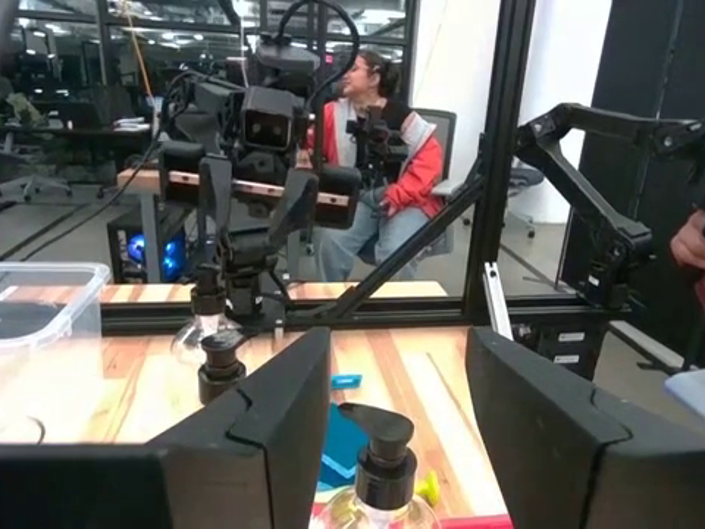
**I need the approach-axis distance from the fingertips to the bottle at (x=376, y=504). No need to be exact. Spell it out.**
Eight centimetres

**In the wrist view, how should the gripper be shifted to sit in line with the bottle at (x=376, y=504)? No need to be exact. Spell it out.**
Left zero centimetres, down thirteen centimetres

